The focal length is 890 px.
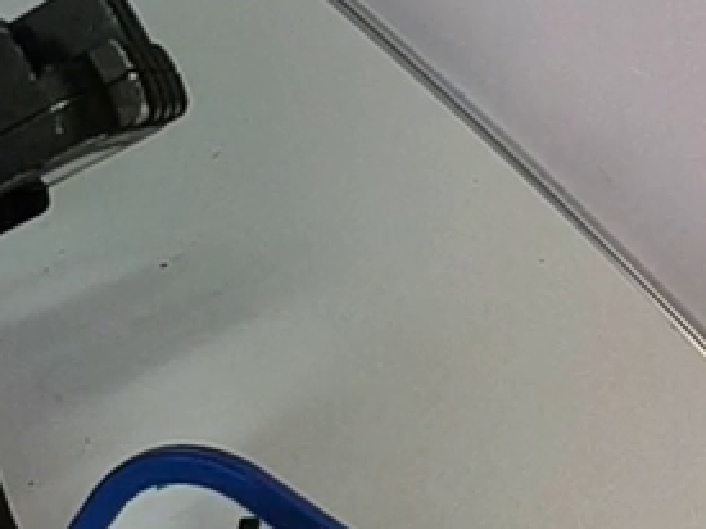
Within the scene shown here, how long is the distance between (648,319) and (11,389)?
359mm

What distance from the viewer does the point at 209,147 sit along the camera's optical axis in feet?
1.53

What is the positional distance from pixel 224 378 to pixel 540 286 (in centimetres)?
20.0

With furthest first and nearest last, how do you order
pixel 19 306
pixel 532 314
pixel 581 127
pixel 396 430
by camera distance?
1. pixel 581 127
2. pixel 532 314
3. pixel 396 430
4. pixel 19 306

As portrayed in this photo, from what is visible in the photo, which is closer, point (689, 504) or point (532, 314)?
point (689, 504)

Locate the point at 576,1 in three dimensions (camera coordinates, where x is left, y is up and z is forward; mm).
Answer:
(-145, 160, 531)

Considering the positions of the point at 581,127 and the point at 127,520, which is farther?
the point at 581,127

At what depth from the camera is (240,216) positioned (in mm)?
444

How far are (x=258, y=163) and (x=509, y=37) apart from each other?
0.21 m

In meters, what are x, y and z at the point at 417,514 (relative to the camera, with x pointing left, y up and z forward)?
(-0.030, -0.108, 0.376)

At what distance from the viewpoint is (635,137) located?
1.775ft

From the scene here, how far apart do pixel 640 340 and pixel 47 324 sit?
32.7 cm

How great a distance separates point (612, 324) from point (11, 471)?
1.099 ft

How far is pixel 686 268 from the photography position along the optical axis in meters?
0.55

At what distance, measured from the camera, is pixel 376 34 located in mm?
629

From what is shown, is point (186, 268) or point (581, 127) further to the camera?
point (581, 127)

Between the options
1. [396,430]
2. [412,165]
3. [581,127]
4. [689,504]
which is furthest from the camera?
[581,127]

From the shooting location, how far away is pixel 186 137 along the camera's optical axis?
464 millimetres

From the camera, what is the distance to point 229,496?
0.445ft

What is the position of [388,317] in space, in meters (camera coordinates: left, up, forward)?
(-0.018, -0.026, 0.440)

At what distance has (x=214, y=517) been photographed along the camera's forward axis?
0.14 m

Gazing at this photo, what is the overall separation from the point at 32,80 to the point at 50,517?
0.802 feet

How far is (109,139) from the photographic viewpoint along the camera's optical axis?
12.1 centimetres
